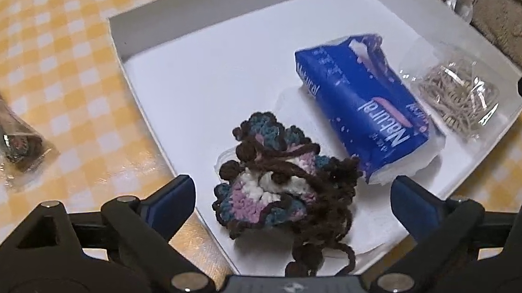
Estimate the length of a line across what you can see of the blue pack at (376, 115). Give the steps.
True size ≈ 11.8 cm
Endpoints: (331, 43), (413, 173)
Size in pixels = √((413 - 331)² + (173 - 43)²) = 154 px
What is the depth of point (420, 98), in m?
0.326
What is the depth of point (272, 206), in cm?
18.7
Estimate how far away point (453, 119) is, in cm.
30.2
